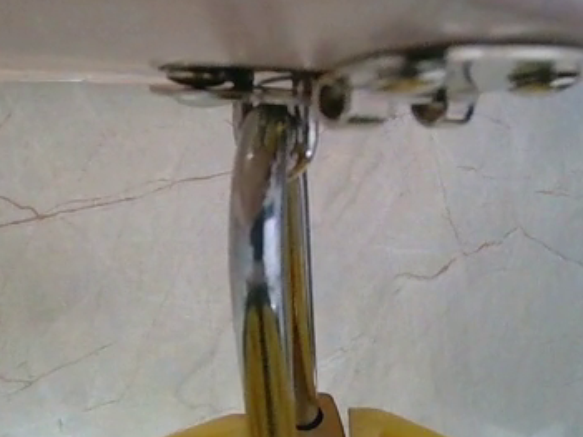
> What is the Euclidean distance between pixel (100, 215) and pixel (93, 338)?
A: 9.9 centimetres B: 4.7 centimetres C: 2.3 centimetres
C
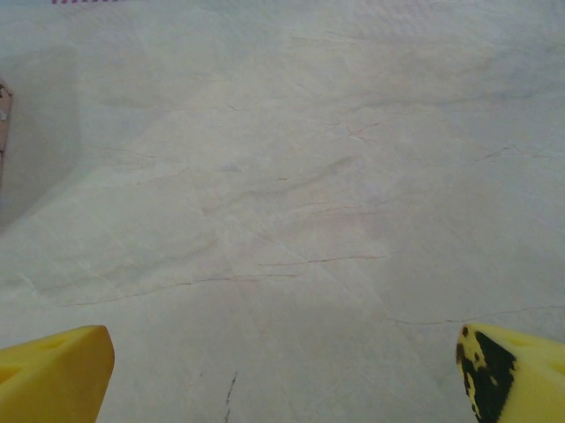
> What is the Euclidean distance between pixel (545, 185) and pixel (367, 280)?
A: 12.1 centimetres B: 24.8 centimetres C: 50.8 centimetres
A
